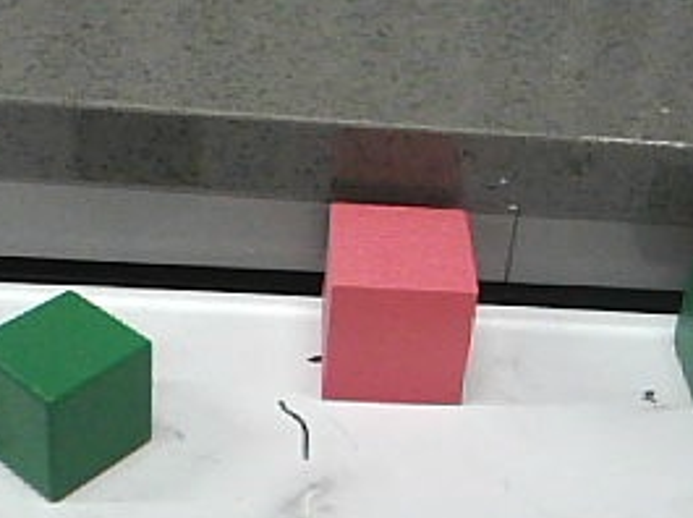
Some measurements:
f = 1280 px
camera range to the red cube at 404,283 = 51 cm
width of the red cube at 404,283 = 6 cm
